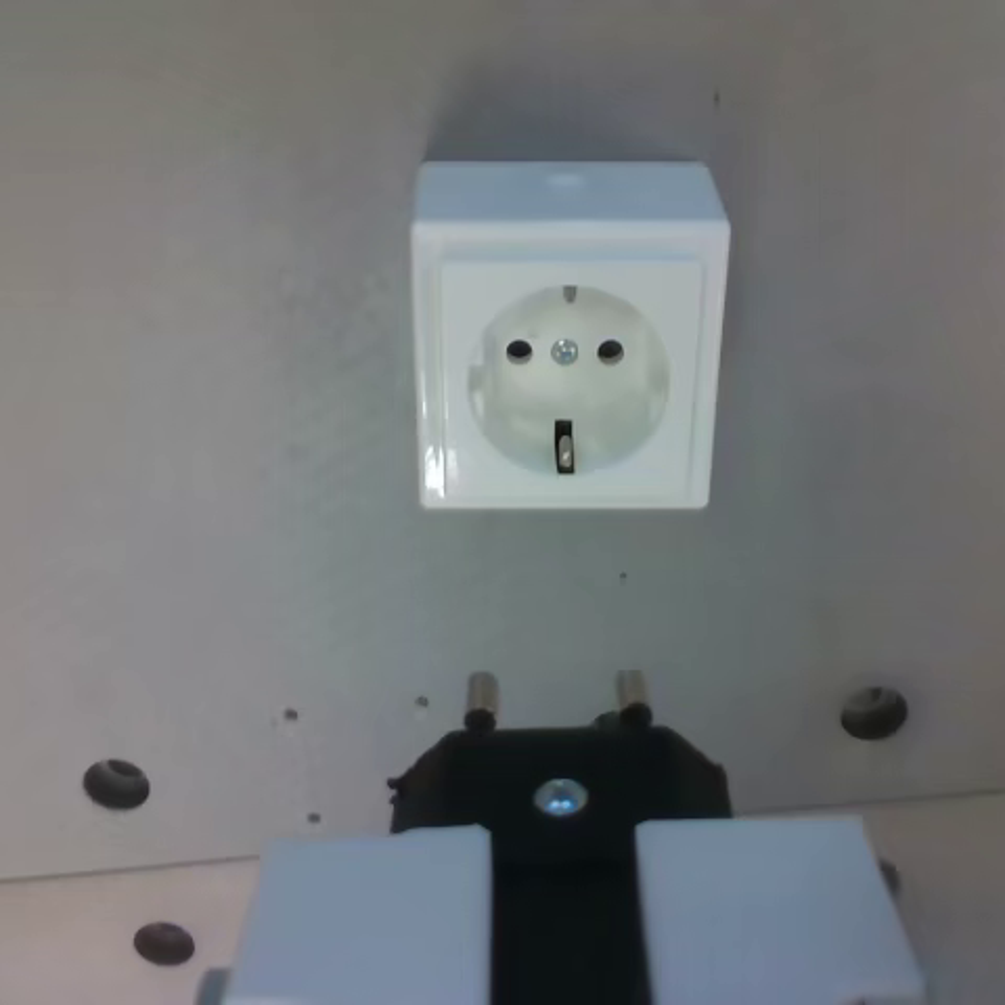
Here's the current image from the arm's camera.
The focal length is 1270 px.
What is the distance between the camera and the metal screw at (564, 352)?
Somewhere near 0.264 meters.

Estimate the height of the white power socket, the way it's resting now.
I'd say 0.052 meters.

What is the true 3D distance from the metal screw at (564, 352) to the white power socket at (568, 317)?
Around 0.010 meters, point to point.

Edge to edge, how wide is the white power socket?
It's about 0.059 meters across.

